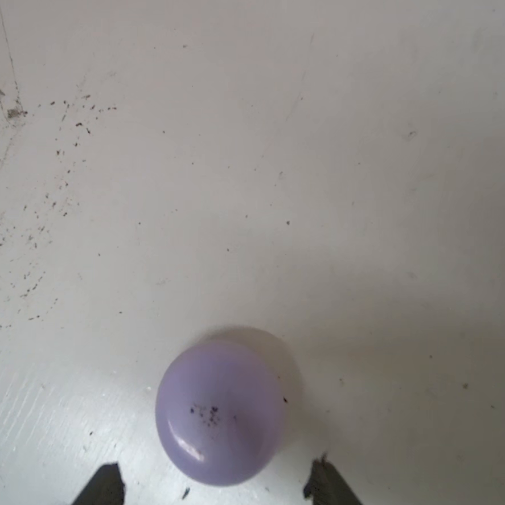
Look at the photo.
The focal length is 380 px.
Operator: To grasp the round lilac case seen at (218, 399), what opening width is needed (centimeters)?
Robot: Just about 4.7 cm.
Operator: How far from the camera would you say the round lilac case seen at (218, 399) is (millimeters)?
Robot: 138 mm, roughly.
